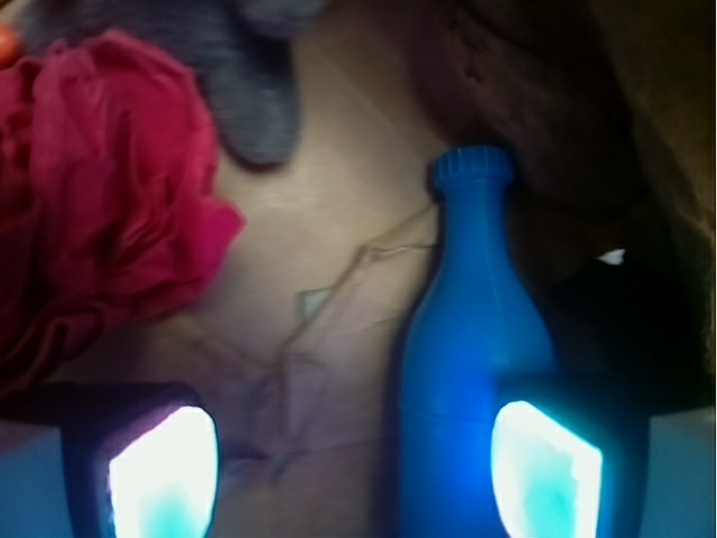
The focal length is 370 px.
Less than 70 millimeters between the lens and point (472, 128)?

no

